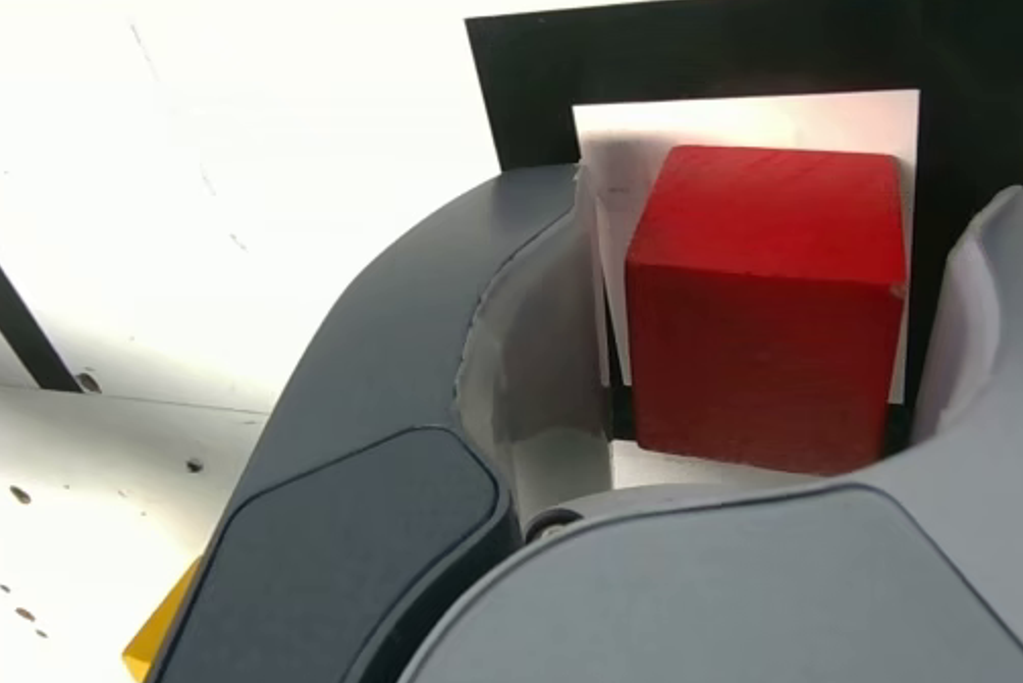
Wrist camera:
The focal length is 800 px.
Let's figure out how wide the red cube at 765,304 is. Answer in a sentence. The span of the red cube at 765,304 from edge to edge is 3.9 cm.
what is distance of the red cube at 765,304 to the camera
Answer in a sentence. The red cube at 765,304 has a depth from the camera of 11.5 cm.
